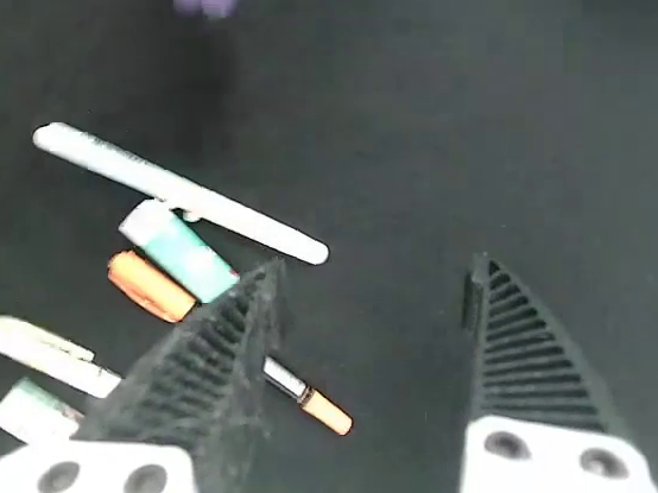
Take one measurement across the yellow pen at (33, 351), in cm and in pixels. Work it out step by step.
Real size ~ 1.7 cm
Edge pixels: (27, 366), (44, 330)
Size in pixels = sqrt((44 - 27)**2 + (366 - 330)**2) = 40 px
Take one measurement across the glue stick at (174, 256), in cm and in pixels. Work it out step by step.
Real size ~ 2.2 cm
Edge pixels: (162, 270), (195, 234)
Size in pixels = sqrt((195 - 162)**2 + (270 - 234)**2) = 49 px
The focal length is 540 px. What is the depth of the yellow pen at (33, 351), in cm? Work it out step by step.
Distance from the camera = focal length * real size / size in pixels = 540 * 1.7 / 40 = 22.9 cm
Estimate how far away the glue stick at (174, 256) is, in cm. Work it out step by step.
Distance from the camera = focal length * real size / size in pixels = 540 * 2.2 / 49 = 24.2 cm
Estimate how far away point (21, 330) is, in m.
0.238
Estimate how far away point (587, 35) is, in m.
0.342
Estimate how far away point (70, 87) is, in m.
0.251
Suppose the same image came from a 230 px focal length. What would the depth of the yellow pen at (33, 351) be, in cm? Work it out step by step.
Distance from the camera = focal length * real size / size in pixels = 230 * 1.7 / 40 = 9.8 cm
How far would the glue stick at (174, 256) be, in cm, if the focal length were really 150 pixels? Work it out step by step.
Distance from the camera = focal length * real size / size in pixels = 150 * 2.2 / 49 = 6.7 cm
